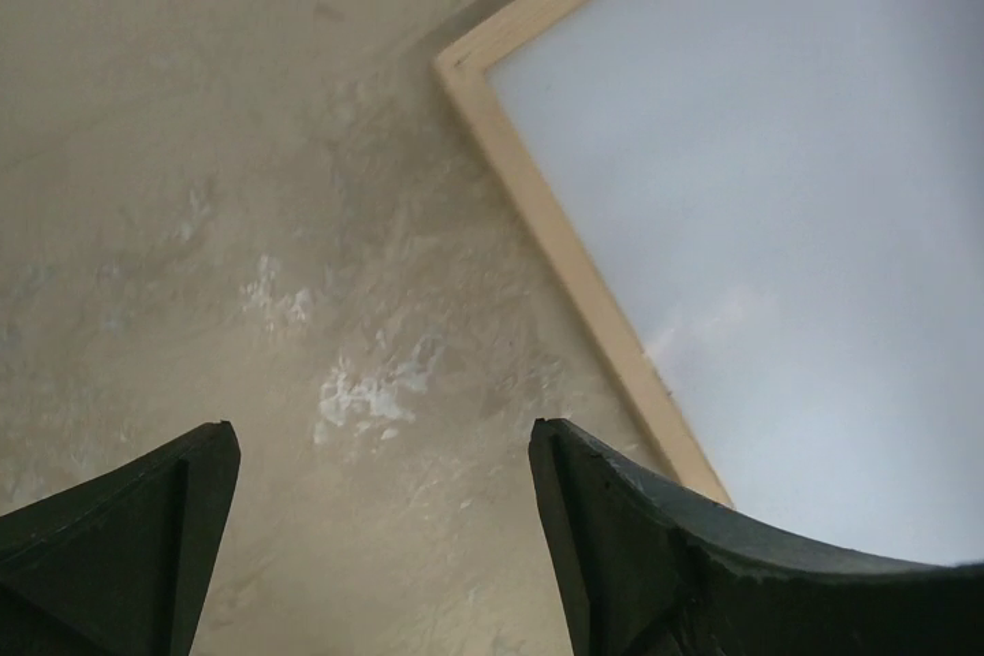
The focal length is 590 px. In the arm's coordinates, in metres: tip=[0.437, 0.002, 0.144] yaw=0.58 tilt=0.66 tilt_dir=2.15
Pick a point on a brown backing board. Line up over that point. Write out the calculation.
Brown backing board: pixel (507, 30)
Spot straight below the gripper: (398, 342)
Offset right in the image ≈ 0.045 m
Offset up in the image ≈ 0.132 m
Image right, in the arm's axes = (cos(yaw), sin(yaw)) = (cos(0.58), sin(0.58)) = (0.836, 0.548)
Image up, in the arm's axes = (-sin(yaw), cos(yaw)) = (-0.548, 0.836)
Move = offset right · image right + offset up · image up = 0.045 · (0.836, 0.548) + 0.132 · (-0.548, 0.836) = (-0.035, 0.135) m
New position = tip + move = (0.437, 0.002) + (-0.035, 0.135) = (0.402, 0.137) m
Length of the move = √((-0.035)² + 0.135²) = 0.139 m
Lined up already (within 0.02 m)? 0.139 ≥ 0.02, so no
